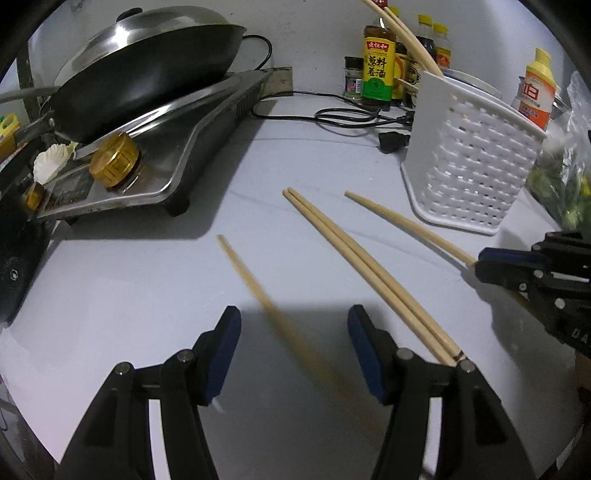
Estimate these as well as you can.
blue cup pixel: no blue cup in view
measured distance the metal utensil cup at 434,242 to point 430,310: not in the image
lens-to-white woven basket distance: 114 mm
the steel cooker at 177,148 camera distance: 127 mm
